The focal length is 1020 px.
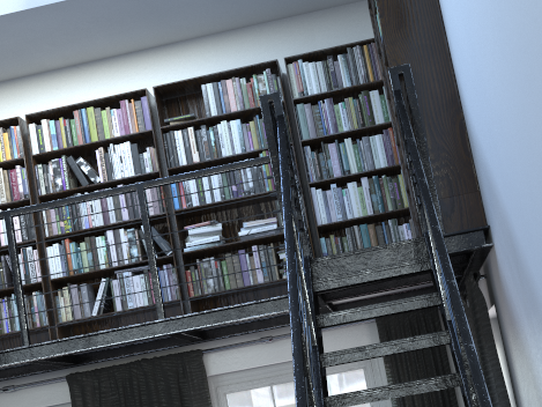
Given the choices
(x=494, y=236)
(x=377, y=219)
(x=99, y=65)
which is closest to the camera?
(x=494, y=236)

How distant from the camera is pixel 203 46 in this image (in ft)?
23.6

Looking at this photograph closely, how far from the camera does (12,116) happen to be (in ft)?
24.0

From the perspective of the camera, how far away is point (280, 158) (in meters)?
4.54

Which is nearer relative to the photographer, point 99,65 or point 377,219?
point 377,219

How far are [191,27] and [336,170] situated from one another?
1425 mm

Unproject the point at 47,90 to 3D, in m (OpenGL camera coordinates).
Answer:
(-1.58, 0.79, -7.30)

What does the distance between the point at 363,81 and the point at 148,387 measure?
8.06 feet

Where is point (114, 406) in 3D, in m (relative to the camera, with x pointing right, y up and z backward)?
(-1.04, -1.35, -6.73)

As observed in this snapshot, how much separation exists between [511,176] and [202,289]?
3.32 metres

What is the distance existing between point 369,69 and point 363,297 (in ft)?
4.87

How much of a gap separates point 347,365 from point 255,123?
172 centimetres

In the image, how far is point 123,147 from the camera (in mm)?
6872

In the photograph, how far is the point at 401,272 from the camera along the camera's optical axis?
4.52m

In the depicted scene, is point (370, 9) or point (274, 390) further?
point (274, 390)

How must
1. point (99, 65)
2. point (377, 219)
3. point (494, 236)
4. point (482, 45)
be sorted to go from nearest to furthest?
point (482, 45) → point (494, 236) → point (377, 219) → point (99, 65)

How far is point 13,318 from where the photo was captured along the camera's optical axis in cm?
675

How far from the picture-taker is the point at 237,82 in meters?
6.84

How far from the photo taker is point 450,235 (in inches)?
183

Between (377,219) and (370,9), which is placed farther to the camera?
(377,219)

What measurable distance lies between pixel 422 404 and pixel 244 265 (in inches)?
56.8

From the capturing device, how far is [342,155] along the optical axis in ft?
21.9

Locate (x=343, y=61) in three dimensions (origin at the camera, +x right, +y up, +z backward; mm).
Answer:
(477, 924, -6765)
